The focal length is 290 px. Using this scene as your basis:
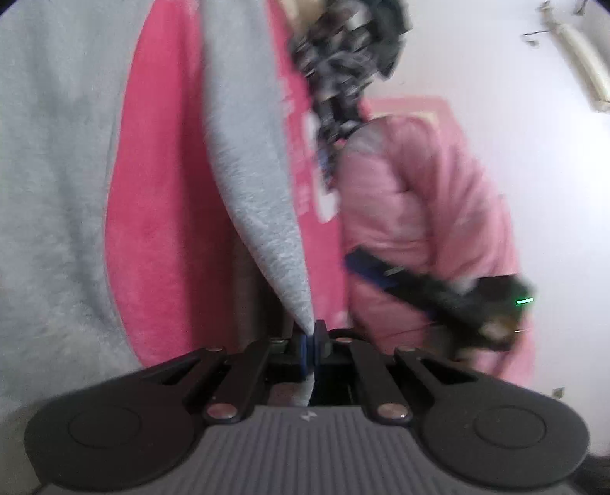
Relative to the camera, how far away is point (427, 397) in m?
0.065

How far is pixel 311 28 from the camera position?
382 millimetres

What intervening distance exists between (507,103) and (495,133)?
281 mm

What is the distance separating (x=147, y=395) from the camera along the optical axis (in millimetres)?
60

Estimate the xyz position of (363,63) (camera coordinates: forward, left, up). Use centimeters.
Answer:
(48.0, -11.4, 36.8)

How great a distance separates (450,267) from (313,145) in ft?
1.065

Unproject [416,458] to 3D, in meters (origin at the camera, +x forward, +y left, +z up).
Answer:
(0.043, -0.023, -0.042)

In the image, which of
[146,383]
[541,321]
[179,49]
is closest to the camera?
[146,383]

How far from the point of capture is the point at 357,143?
0.521m

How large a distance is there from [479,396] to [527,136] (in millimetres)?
1918

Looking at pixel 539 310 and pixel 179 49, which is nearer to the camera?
pixel 179 49

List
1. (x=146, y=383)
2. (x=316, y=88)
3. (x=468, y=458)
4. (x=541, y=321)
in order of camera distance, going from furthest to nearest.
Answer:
(x=541, y=321) > (x=316, y=88) > (x=146, y=383) > (x=468, y=458)

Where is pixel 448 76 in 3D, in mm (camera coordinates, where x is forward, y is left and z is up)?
(1448, -915, 1118)

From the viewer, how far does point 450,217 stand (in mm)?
479

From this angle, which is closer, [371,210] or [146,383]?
[146,383]

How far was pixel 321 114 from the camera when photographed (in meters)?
0.463

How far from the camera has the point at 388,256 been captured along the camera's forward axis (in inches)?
21.12

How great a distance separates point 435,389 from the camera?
6.5 cm

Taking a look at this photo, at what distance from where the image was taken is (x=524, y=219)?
124.3 cm

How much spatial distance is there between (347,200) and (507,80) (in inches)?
71.14

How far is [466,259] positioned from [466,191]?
4.88 inches

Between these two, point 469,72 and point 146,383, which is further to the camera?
point 469,72

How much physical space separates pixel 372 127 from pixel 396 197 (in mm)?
148
